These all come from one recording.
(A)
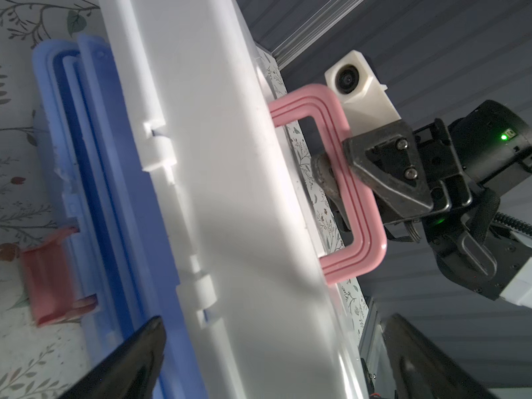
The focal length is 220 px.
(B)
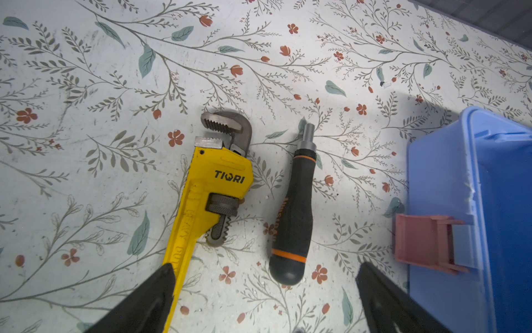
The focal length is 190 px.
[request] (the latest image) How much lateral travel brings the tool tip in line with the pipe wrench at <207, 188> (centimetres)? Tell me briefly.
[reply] Something like 5 cm left.
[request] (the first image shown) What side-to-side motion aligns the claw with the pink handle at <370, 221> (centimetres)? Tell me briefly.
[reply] Approximately 6 cm right.
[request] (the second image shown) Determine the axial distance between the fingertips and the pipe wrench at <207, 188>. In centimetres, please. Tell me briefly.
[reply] 8 cm.
